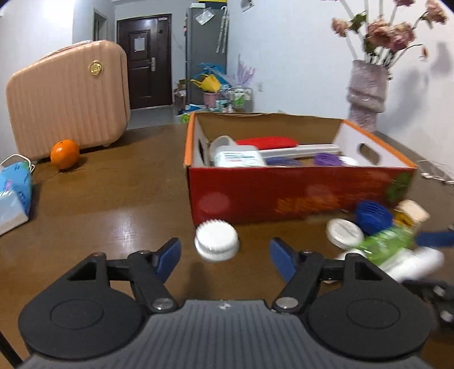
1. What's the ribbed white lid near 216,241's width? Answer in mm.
Just about 41 millimetres.
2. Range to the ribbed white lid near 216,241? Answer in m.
Its depth is about 0.188 metres.
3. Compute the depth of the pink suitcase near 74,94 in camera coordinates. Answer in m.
Somewhere near 0.319 metres.
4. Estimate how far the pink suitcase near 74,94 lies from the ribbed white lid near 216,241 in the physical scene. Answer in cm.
It comes to 40.8 centimetres.
